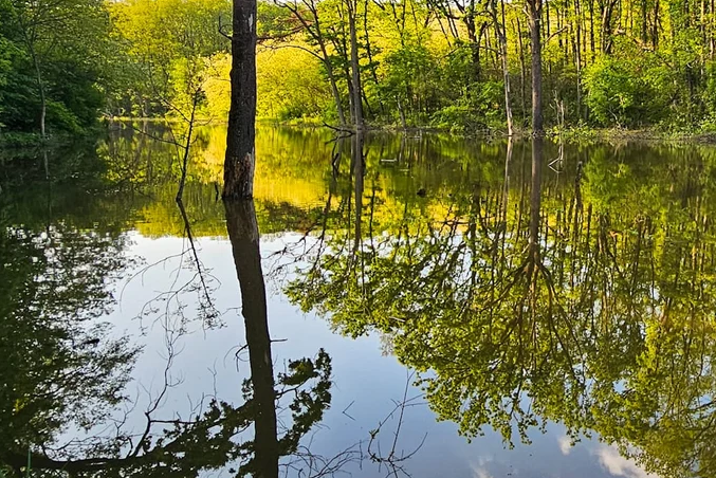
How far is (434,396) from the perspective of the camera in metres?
4.61

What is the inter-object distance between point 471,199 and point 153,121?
72421mm

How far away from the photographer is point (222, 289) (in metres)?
7.71

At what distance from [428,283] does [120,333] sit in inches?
132

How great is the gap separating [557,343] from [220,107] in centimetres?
4293

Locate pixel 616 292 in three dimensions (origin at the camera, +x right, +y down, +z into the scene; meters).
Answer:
(2.90, 0.59, 6.53)

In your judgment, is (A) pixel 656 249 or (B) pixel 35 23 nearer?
(A) pixel 656 249

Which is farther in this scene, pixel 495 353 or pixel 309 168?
pixel 309 168

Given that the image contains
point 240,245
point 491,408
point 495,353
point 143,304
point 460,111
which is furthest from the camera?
point 460,111

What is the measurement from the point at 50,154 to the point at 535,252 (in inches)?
946

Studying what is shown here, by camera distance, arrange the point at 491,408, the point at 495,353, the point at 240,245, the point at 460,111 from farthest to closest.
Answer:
1. the point at 460,111
2. the point at 240,245
3. the point at 495,353
4. the point at 491,408

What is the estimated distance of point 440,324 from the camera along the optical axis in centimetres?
599

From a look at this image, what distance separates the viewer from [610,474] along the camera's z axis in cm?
345

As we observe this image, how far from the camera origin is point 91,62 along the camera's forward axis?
113 ft

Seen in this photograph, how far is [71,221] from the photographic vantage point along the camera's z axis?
1230 cm

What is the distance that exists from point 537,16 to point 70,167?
1872 cm

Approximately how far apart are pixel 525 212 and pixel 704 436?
816cm

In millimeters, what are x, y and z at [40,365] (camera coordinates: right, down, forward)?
(-2565, 1031, 5400)

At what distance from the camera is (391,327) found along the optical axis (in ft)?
19.9

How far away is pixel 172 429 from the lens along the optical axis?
4305 mm

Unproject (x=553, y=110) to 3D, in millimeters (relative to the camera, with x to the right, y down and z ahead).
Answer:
(12395, -8085, 36916)

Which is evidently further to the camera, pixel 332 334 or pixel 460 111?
pixel 460 111

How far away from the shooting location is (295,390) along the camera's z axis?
191 inches
